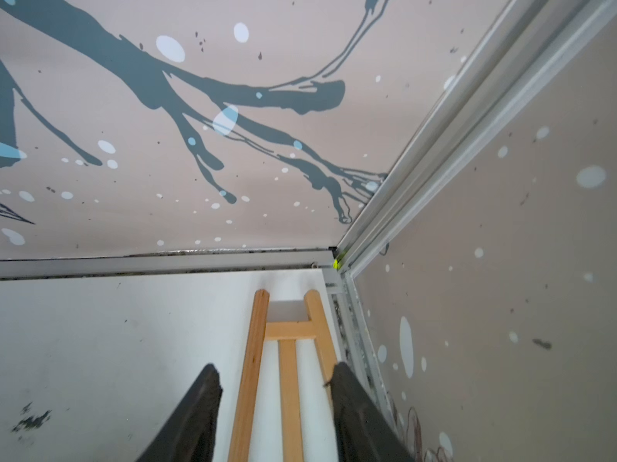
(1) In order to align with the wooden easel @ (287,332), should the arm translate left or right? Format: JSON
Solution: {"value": "right"}
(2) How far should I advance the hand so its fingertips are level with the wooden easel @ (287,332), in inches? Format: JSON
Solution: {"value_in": 6.4}
